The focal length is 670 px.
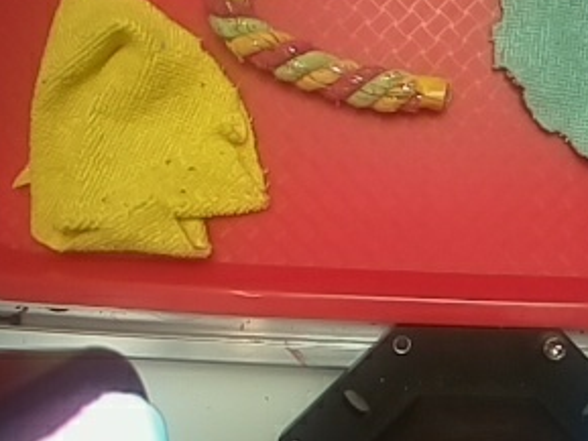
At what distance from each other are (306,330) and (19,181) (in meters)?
0.14

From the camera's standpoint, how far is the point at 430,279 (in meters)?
0.28

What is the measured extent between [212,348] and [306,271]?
0.183 feet

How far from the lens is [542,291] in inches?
10.62

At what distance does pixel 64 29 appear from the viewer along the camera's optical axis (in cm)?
29.1

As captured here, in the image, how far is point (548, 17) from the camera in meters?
0.27

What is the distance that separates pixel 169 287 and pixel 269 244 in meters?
0.04

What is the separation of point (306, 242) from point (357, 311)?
0.122 ft

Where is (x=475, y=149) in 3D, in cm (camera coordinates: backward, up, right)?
(-27.8, 2.9, 7.6)

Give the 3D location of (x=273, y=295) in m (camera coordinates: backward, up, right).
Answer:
(-0.281, -0.031, -0.008)

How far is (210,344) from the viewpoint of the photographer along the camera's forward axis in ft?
1.01

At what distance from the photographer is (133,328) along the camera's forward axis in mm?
313

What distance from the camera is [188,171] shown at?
290mm

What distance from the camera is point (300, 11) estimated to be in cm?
28.6

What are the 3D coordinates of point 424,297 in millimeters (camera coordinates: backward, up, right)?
(-272, -32, 52)

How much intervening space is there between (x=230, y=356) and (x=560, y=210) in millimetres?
156

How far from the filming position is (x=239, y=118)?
0.28m

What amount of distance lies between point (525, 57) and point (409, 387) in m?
0.14
